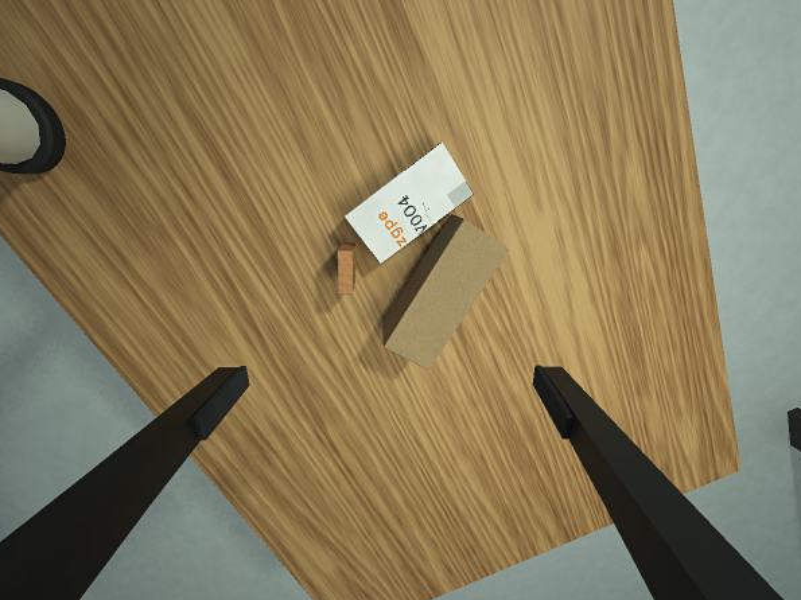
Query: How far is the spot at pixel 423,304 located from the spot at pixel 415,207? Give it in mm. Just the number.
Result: 110
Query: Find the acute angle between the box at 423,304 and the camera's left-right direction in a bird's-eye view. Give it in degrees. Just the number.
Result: 59
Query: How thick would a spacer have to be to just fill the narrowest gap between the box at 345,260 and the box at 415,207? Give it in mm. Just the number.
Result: 14
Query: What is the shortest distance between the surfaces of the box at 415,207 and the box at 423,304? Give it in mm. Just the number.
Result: 9
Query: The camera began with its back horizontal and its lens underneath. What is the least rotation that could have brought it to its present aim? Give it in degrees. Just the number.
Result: 17
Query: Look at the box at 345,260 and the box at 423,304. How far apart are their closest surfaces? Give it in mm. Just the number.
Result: 62
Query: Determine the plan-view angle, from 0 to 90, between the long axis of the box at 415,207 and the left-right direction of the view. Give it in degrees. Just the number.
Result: 36
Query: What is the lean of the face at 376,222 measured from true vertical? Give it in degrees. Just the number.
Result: 90
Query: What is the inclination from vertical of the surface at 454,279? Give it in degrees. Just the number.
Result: 90
